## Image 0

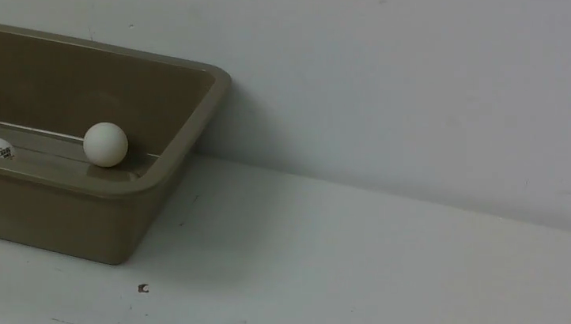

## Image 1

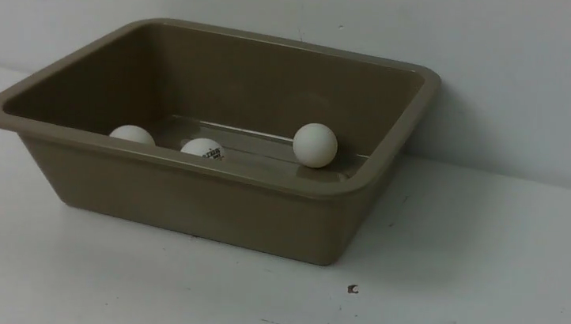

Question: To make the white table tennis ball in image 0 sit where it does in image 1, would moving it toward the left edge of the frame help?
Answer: No

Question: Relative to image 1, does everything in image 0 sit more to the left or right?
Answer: Left

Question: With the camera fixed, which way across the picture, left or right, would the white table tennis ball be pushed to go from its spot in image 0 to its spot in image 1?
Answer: Right

